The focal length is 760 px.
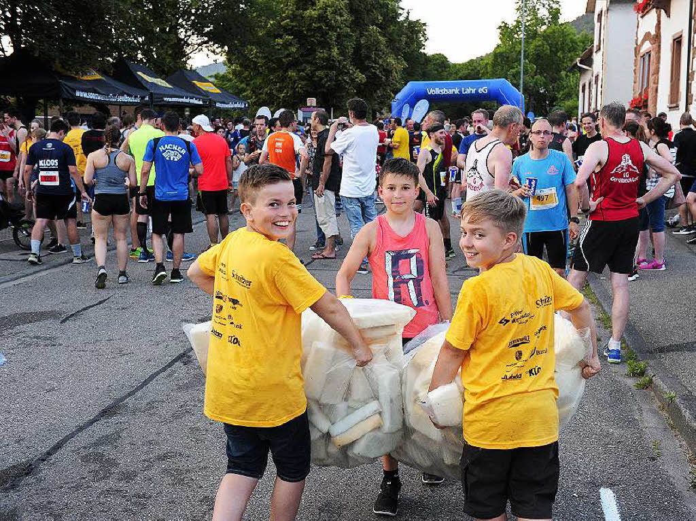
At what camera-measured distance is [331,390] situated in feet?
9.75

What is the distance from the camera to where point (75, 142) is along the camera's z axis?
12641 mm

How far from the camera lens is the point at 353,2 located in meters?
50.7

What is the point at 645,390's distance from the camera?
556 centimetres

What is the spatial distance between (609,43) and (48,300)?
1328 inches

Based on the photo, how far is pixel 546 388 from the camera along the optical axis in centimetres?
277

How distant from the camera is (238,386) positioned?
2877 mm

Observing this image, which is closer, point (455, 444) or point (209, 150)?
point (455, 444)

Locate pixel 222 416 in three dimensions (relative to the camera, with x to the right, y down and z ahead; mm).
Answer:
(-480, 598, 2924)

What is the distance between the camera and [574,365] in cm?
297

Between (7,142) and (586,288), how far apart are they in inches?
453

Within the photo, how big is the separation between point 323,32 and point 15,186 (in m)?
32.2

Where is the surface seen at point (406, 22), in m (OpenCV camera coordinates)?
(4.81, -19.76, 63.31)

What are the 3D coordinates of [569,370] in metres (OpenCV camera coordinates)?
(0.85, 0.42, 2.95)

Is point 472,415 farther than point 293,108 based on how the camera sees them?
No

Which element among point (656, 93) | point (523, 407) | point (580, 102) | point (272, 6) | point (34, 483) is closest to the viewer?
point (523, 407)

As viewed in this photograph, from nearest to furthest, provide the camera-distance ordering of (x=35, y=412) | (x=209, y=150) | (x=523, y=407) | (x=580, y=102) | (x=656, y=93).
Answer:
(x=523, y=407) → (x=35, y=412) → (x=209, y=150) → (x=656, y=93) → (x=580, y=102)

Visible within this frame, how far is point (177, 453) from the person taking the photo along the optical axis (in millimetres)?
4430

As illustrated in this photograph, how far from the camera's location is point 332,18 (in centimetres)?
4703

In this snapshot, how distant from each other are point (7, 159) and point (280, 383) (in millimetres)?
14064

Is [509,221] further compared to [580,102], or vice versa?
[580,102]

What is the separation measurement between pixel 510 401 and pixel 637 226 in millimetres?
3971

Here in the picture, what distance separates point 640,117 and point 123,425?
33.1 ft
